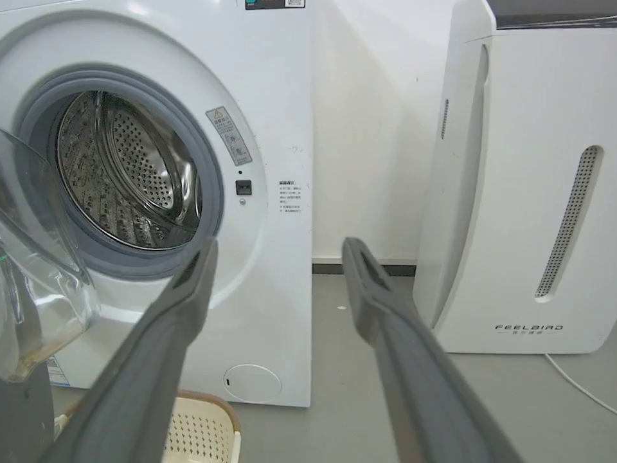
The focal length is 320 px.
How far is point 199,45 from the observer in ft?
1.153

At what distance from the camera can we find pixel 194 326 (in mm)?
84

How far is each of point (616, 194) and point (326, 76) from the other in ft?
2.093

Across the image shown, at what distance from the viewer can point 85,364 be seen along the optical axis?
23.49 inches

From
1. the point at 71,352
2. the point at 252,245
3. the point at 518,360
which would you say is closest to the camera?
the point at 252,245

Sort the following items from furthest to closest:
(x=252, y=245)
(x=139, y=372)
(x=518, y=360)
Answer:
(x=518, y=360), (x=252, y=245), (x=139, y=372)

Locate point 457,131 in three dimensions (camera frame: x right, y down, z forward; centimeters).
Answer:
(27.5, -18.6, 61.6)

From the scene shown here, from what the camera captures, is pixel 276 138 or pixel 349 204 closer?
pixel 276 138

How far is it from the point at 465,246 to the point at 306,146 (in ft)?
1.366

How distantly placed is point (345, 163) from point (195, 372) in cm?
65.7

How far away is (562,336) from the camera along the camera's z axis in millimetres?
740

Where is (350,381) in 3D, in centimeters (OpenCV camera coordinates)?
(9.2, 33.4, 71.9)

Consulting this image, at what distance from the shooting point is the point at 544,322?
72.0 cm

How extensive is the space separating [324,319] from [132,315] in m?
0.510

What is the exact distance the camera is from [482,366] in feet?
2.487

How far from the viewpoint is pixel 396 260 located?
1.055 metres

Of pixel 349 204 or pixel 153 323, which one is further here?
pixel 349 204

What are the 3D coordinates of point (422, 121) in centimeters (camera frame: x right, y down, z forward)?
(30.0, -29.2, 87.3)

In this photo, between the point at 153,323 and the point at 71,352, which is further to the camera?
the point at 71,352

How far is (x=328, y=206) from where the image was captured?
98.2 centimetres

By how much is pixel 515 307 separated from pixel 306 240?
0.518m

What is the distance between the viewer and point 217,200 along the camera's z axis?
0.452 m

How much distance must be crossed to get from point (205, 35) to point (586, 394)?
0.955 meters
